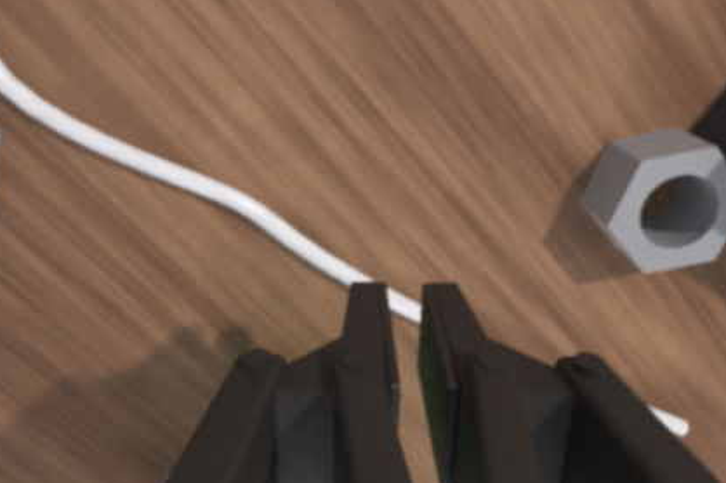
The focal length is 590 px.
fingertip move to pixel <488, 19> - right 3.2 cm / up 5.6 cm / forward 7.6 cm
gripper advance needed to reach the nut @ <688, 212> - 7.1 cm
side offset from the fingertips to the nut @ <688, 212> - right 10.1 cm
pixel <407, 195> forward separation from the gripper tips along the approach axis - 7.6 cm
